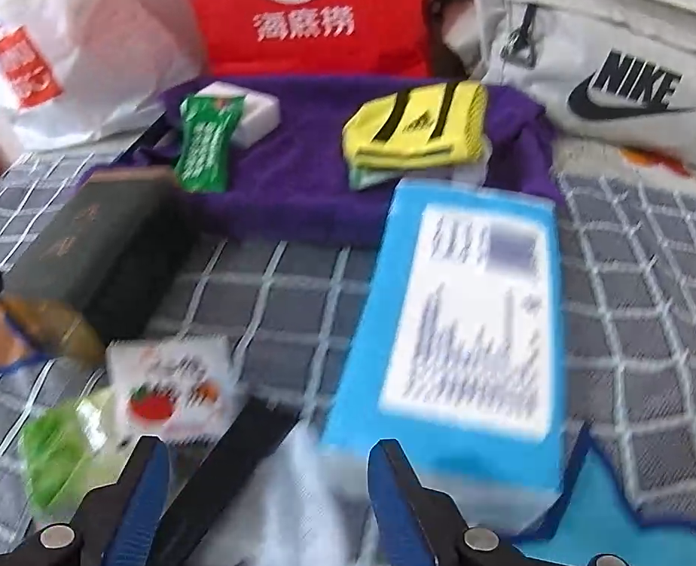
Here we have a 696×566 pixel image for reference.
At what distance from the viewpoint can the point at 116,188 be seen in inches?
10.58

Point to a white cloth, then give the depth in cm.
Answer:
(296, 541), 17.5 cm

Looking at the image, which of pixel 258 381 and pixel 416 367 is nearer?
pixel 416 367

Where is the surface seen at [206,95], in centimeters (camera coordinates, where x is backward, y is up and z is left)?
(-38.6, 17.4, 12.2)

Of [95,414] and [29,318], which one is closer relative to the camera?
[95,414]

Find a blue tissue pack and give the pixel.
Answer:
(462, 330)

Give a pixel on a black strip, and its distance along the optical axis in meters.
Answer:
[221,496], 0.190 meters

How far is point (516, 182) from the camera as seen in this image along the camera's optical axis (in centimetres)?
30.4

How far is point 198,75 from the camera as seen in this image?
0.465 m

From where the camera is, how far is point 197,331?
26.1cm

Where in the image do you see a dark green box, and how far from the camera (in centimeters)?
[100,255], 22.4 centimeters

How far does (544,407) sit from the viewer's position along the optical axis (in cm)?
15.7

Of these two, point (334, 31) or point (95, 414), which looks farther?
point (334, 31)

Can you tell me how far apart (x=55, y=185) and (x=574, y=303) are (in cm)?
47.1

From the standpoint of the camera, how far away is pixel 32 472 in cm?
17.3

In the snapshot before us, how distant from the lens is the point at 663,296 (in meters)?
0.253

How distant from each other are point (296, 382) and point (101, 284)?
0.380 feet

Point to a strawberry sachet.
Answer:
(175, 390)

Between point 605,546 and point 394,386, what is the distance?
0.420 ft

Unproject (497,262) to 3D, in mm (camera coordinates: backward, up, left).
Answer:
(-205, 10, -69)

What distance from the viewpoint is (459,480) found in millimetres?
145

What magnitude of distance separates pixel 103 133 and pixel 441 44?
0.363 metres

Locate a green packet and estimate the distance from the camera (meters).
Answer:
[207,143], 0.362 meters
